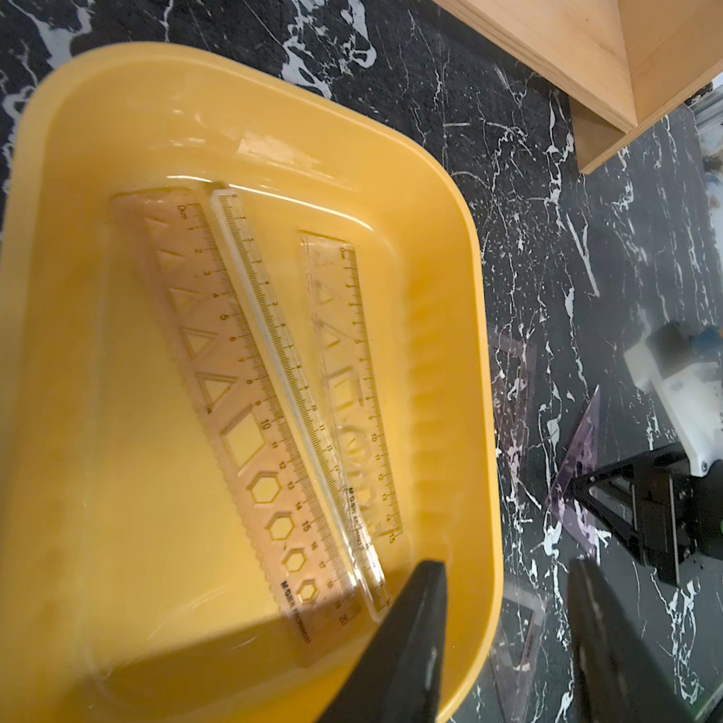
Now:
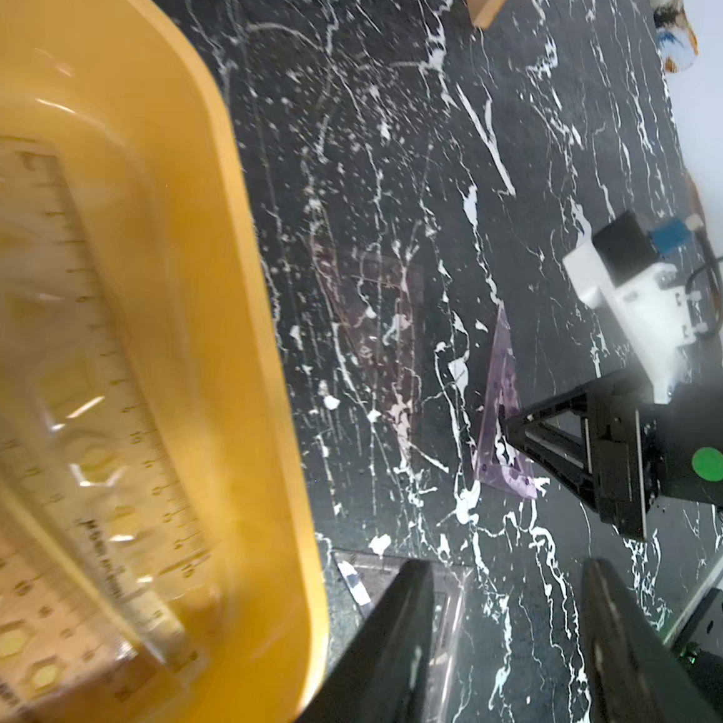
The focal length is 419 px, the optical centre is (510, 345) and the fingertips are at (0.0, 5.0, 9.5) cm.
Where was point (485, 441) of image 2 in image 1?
[565, 490]
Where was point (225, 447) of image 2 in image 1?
[420, 456]
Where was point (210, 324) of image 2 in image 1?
[430, 369]
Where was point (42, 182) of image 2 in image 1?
[347, 266]
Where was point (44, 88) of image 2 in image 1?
[359, 212]
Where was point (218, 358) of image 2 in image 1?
[433, 392]
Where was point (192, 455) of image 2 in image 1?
[399, 458]
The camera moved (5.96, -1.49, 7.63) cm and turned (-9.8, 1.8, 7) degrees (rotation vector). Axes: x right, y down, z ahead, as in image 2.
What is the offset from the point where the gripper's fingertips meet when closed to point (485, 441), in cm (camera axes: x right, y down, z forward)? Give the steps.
Same point in image 1: (565, 490)
Lens distortion: small
With the camera's turn undone = (565, 490) rotated by (9.8, -1.8, -7) degrees = (562, 407)
Disparity in x = 562 - 485 = 77 px
Pixels from centre = 562 - 510 = 52 px
Depth = (focal length * move right - pixels from centre * move ahead) / disparity = (419 * 5.96 - 52 * 7.63) / 77 = (2497.24 - 396.76) / 77 = 2100.48 / 77 = 27.3 cm
Right of the camera ≈ -1.7 cm
Down from the camera ≈ 5.9 cm
Offset = (right, down, depth) - fingertips = (-1.7, 5.9, 27.3) - (0.0, 5.0, 9.5) = (-1.7, 0.9, 17.8) cm
Between the fingers? no
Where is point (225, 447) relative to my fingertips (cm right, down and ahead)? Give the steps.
Same point in image 1: (420, 456)
Lens distortion: small
With the camera's turn undone = (420, 456) rotated by (9.8, -1.8, -7) degrees = (419, 393)
Disparity in x = 419 - 225 = 194 px
Pixels from centre = 419 - 510 = -91 px
Depth = (focal length * move right - pixels from centre * move ahead) / disparity = (419 * 5.96 - (-91) * 7.63) / 194 = (2497.24 - (-694.33)) / 194 = 3191.57 / 194 = 16.5 cm
Right of the camera ≈ -11.2 cm
Down from the camera ≈ 3.8 cm
Offset = (right, down, depth) - fingertips = (-11.2, 3.8, 16.5) - (0.0, 5.0, 9.5) = (-11.2, -1.2, 7.0) cm
Between the fingers? no
